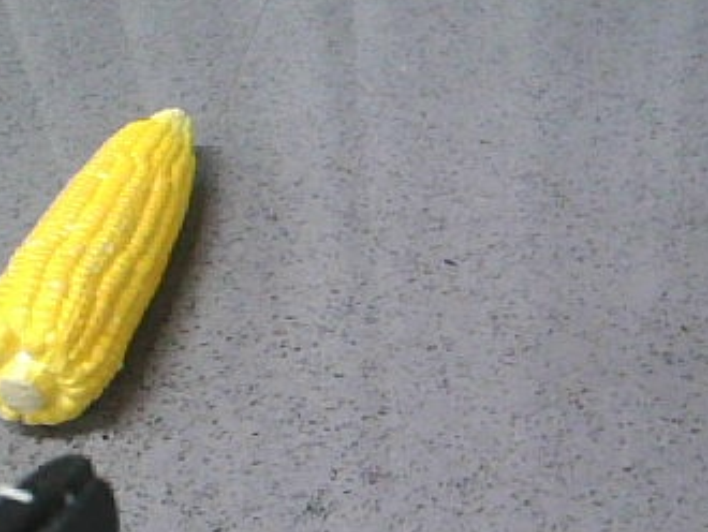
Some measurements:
<question>Given 0.3 m, is the point at (565, 194) nearer the camera than that?</question>
<answer>No</answer>
<question>So how far away from us is the point at (146, 155) in this picture?</question>
<answer>0.442 m</answer>
<question>Give me the range from the camera to the point at (395, 436).</question>
<answer>0.368 m</answer>
<question>Checking: how far is the point at (56, 76) from the point at (395, 436)?</question>
<answer>0.330 m</answer>
<question>How far does the camera sit from the point at (563, 451)?</question>
<answer>0.357 m</answer>
<question>How far back from the lens is the point at (56, 76)?</question>
<answer>0.593 m</answer>
<question>Give me the depth of the point at (569, 294).</question>
<answer>0.420 m</answer>
